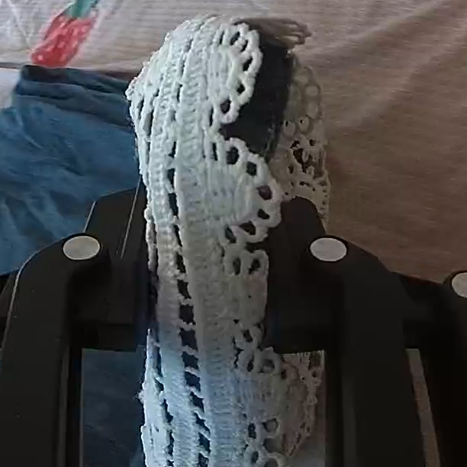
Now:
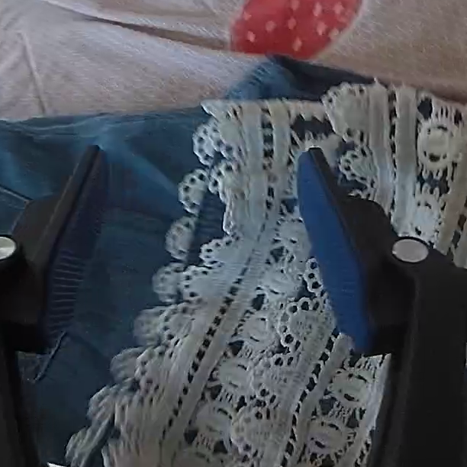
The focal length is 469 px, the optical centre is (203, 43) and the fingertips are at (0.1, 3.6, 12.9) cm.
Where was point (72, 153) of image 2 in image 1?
out of view
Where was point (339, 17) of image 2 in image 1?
[84, 34]
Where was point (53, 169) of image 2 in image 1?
out of view
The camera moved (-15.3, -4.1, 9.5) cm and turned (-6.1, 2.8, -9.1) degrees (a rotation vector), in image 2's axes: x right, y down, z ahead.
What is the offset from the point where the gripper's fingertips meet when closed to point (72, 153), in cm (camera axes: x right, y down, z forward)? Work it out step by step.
Match in image 1: out of view, so can't triangulate
Depth ≈ 21.4 cm
Right of the camera ≈ -6.3 cm
Down from the camera ≈ 5.3 cm
From the fingertips = (right, down, depth) − fingertips = (-6.3, 5.3, 21.4) − (0.1, 3.6, 12.9) = (-6.4, 1.7, 8.5) cm
If I closed now, would that point be between the fingertips? no
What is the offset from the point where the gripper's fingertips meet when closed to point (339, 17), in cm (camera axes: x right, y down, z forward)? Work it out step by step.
Match in image 1: (84, 34)
Lens distortion: small
Corrected for the turn = (84, 34) rotated by (6.1, -2.8, 9.1) degrees = (65, -38)
Shift in x = 65 − 339 = -274 px
Pixels from centre = 65 − 203 = -138 px
Depth = (focal length × move right − pixels from centre × move ahead) ÷ shift = (469 × (-15.3) − (-138) × 9.5) ÷ (-274) = (-7175.7 − (-1311)) ÷ (-274) = -5864.7 ÷ (-274) = 21.4 cm
Right of the camera ≈ 6.4 cm
Down from the camera ≈ -1.2 cm
From the fingertips = (right, down, depth) − fingertips = (6.4, -1.2, 21.4) − (0.1, 3.6, 12.9) = (6.3, -4.8, 8.5) cm
If I closed now, would that point be between the fingertips? no
